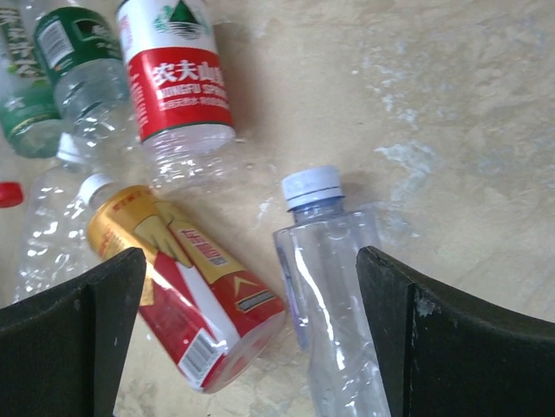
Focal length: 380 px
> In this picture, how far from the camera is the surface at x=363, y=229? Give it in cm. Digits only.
19.8
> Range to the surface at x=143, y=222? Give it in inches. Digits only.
9.6
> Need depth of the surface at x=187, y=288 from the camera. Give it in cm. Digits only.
21.6
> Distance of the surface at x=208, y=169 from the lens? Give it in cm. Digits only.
22.7
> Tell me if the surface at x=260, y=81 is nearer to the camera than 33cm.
Yes
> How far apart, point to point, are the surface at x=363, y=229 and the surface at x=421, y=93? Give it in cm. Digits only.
8.4
